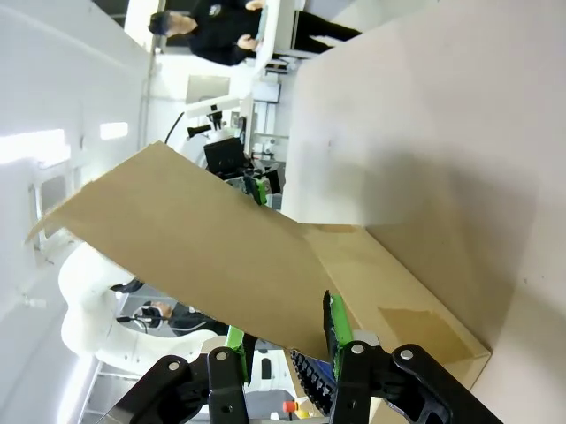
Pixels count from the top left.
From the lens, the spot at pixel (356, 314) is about 8.1 inches away.
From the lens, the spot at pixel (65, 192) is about 102.2 inches away.
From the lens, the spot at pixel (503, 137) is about 7.0 inches away.
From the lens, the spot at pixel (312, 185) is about 24.6 inches away.
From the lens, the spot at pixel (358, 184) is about 16.4 inches away.
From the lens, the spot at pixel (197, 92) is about 207.6 inches away.
